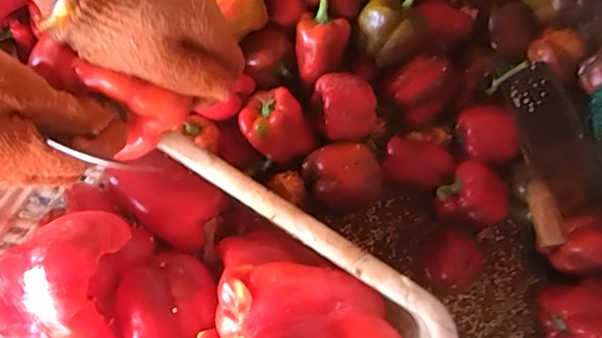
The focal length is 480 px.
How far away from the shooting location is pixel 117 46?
11.56 inches

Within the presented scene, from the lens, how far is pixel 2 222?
0.38 meters

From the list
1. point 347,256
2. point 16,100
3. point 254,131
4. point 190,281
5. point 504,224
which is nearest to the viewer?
point 16,100

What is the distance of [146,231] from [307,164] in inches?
12.29

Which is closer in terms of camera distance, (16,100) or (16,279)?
(16,100)

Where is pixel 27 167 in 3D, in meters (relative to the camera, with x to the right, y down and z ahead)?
(-0.165, -0.001, 0.278)

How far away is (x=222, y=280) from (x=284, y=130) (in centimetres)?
31.6

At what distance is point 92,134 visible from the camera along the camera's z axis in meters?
0.30

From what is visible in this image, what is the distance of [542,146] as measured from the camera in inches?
26.95

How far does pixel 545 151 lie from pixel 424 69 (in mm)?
198

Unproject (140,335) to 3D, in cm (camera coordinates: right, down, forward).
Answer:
(-12.7, 13.2, 36.9)

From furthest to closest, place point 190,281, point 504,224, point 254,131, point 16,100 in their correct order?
point 504,224 → point 254,131 → point 190,281 → point 16,100

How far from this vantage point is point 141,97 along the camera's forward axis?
1.020ft

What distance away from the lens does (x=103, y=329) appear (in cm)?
36.0

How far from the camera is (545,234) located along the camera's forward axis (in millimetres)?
639

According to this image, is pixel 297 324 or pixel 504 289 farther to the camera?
pixel 504 289

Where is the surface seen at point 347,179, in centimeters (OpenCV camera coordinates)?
(6.3, 1.4, 66.9)

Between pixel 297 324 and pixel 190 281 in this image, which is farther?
pixel 190 281

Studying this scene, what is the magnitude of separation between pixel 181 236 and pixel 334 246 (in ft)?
0.51

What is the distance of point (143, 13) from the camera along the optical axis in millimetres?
292

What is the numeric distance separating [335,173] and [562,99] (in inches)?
14.03

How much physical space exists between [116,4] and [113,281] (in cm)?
21.7

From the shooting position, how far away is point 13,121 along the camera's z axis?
0.894 feet
